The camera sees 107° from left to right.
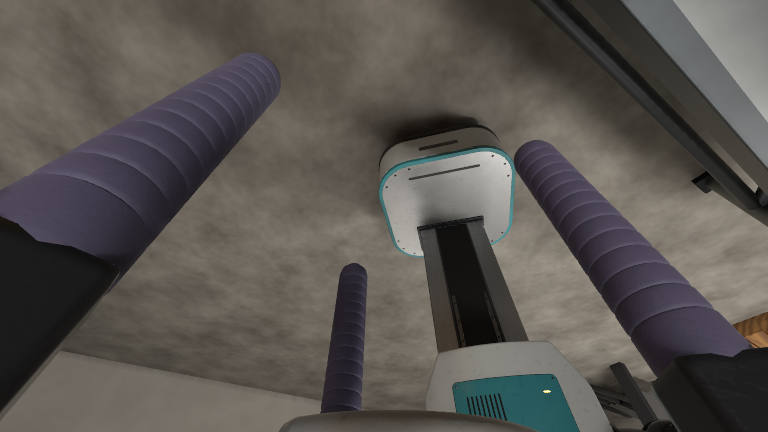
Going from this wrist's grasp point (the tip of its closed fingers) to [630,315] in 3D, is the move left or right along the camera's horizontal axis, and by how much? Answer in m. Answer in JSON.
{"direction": "right", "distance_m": 0.057}

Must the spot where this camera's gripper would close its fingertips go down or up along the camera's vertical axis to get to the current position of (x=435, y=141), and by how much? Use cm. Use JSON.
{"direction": "up", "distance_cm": 25.7}

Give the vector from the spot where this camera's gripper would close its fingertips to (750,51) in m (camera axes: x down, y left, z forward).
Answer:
(-0.123, -0.313, 0.106)

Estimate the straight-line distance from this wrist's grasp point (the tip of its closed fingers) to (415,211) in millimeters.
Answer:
993

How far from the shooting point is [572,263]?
172.8 centimetres

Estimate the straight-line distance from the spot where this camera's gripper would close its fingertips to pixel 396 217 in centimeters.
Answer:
100.7

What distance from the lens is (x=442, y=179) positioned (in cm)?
103.0

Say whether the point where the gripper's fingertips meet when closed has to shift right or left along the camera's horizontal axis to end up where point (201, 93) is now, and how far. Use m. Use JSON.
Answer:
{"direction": "left", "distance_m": 0.042}

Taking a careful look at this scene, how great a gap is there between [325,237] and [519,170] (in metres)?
1.514

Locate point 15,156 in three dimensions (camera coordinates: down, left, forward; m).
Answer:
(-0.259, 1.605, 1.254)

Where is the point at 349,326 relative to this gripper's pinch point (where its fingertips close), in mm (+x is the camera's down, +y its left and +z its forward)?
(71, 17, 1)

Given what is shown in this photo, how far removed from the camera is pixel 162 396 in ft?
8.499

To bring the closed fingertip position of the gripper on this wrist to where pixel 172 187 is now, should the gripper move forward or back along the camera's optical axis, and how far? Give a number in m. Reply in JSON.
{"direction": "back", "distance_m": 0.090}

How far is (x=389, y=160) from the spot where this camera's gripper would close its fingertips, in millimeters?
952

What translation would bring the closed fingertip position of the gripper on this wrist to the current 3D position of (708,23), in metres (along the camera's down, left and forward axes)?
(-0.138, -0.262, 0.093)

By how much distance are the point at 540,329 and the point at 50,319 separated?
268.1 centimetres

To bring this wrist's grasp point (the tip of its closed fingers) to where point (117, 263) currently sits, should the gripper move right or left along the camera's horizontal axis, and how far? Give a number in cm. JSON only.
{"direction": "left", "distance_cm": 3.7}

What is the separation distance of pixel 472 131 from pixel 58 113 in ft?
5.279

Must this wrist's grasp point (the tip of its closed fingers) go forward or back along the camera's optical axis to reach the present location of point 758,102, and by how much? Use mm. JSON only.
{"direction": "forward", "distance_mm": 134}

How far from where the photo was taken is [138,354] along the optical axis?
8.178 ft
